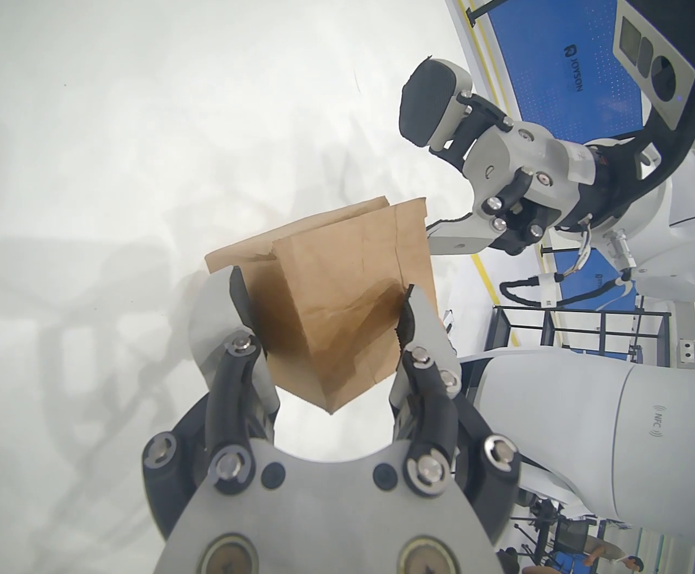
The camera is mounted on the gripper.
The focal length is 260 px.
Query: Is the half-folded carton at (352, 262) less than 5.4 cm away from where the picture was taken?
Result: no
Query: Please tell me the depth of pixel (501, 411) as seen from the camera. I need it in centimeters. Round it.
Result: Approximately 42 cm.
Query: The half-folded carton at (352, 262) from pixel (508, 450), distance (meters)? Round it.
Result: Roughly 0.08 m.
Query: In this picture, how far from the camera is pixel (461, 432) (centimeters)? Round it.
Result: Close to 8 cm.
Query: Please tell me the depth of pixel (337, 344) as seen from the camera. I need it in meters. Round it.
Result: It's roughly 0.11 m from the lens.
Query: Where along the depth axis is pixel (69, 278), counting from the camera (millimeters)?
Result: Its depth is about 105 mm.
